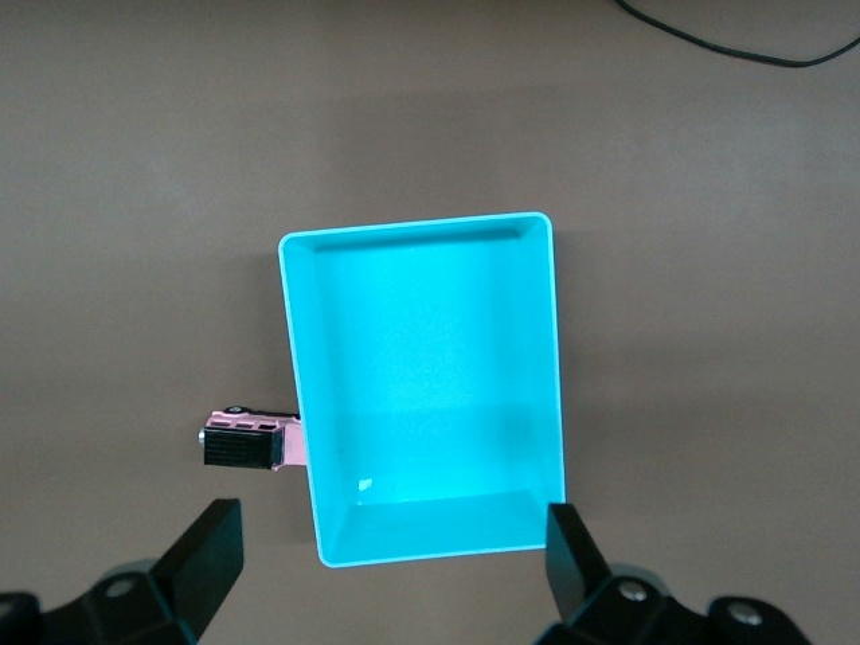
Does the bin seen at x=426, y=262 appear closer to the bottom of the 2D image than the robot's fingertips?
No
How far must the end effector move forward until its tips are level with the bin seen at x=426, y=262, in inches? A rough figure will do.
Approximately 16 inches
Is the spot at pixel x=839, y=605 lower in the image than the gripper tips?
Yes
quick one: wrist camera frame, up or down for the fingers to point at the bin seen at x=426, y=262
Up
